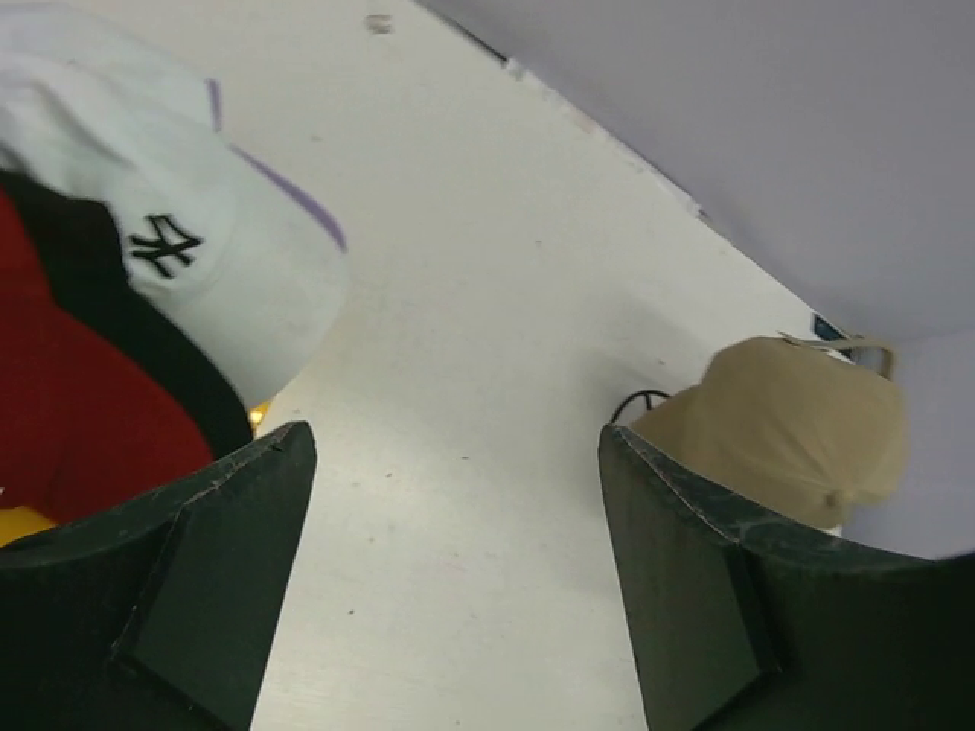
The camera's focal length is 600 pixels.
Q1. Could you estimate how far the white hat at [107, 121] is from the camera? Tell me briefly.
A1. That's 32.0 centimetres.

Q2. How big is the sideways gap from the hand to the white hat at [107, 121], and which way? Tell me briefly.
A2. Roughly 19.6 centimetres left.

